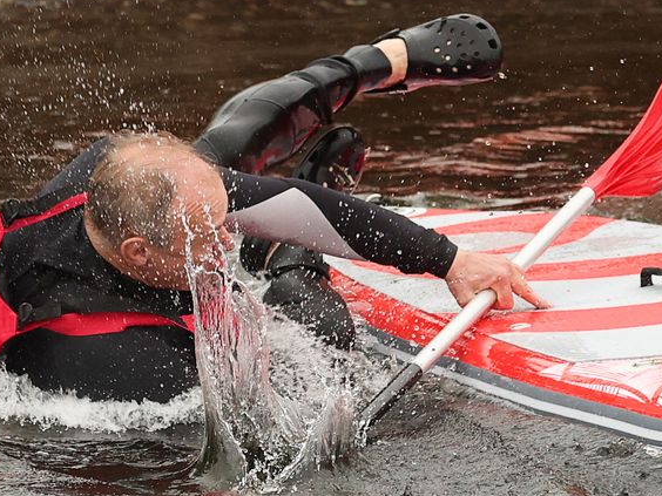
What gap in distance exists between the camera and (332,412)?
18.4ft

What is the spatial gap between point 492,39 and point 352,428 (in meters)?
2.77

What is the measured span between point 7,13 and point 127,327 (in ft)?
47.6

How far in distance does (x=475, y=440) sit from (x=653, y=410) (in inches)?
18.7

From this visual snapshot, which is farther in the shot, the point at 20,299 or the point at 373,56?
the point at 373,56

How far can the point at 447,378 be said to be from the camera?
21.1ft

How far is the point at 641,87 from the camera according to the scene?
14323mm

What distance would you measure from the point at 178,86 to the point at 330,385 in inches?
350

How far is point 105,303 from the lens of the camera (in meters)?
5.83

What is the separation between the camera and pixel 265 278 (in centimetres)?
747

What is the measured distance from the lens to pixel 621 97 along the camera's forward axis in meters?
14.0

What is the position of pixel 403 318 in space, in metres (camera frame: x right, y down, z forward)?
(0.18, 0.18, 6.88)

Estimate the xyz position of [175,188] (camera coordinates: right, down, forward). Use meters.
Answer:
(-0.31, -0.12, 5.45)

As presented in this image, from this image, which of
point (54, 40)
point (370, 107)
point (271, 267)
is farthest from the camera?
point (54, 40)

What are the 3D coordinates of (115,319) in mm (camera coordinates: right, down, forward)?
(-468, 156, 5869)

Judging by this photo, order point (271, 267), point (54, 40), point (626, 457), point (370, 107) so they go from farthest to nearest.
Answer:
point (54, 40)
point (370, 107)
point (271, 267)
point (626, 457)

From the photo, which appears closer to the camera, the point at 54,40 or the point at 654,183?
the point at 654,183

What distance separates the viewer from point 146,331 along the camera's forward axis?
5909 mm

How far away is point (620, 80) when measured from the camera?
14.7 meters

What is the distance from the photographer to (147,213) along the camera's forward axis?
5.47m

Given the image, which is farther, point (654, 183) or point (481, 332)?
point (654, 183)

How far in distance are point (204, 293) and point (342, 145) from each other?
2130mm

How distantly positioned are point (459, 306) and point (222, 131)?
0.97 metres
